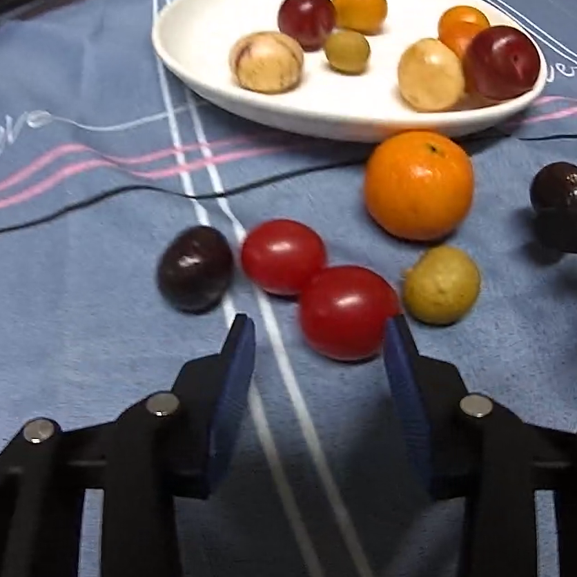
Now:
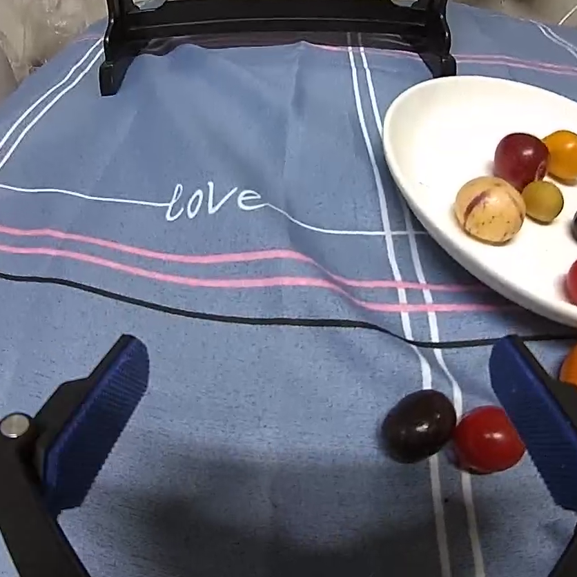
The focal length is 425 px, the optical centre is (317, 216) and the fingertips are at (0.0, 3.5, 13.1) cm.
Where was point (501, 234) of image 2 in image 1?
[277, 78]
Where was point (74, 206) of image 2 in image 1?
out of view
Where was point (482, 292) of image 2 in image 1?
[268, 138]
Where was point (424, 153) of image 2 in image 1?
[206, 39]
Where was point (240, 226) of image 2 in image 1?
[32, 142]
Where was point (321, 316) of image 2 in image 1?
[96, 191]
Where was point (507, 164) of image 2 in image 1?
[290, 24]
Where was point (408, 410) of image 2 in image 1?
[174, 248]
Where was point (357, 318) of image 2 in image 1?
[128, 183]
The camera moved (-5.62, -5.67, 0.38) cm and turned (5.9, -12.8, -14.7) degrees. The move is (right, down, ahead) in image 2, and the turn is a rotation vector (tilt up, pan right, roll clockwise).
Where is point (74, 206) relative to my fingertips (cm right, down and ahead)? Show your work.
Same point in image 1: out of view, so can't triangulate
Estimated depth ≈ 23.8 cm
Right of the camera ≈ -15.4 cm
Down from the camera ≈ -0.6 cm
Offset = (right, down, depth) − fingertips = (-15.4, -0.6, 23.8) − (0.0, 3.5, 13.1) = (-15.4, -4.1, 10.7) cm
Would closing now pinch that exact spot? no
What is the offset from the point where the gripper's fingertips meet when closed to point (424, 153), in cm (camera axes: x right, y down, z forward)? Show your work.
Same point in image 1: (206, 39)
Lens distortion: too large to triangulate
Estimated depth ≈ 27.9 cm
Right of the camera ≈ 7.2 cm
Down from the camera ≈ -4.2 cm
Offset = (right, down, depth) − fingertips = (7.2, -4.2, 27.9) − (0.0, 3.5, 13.1) = (7.2, -7.7, 14.8) cm
Would closing now pinch that exact spot? no
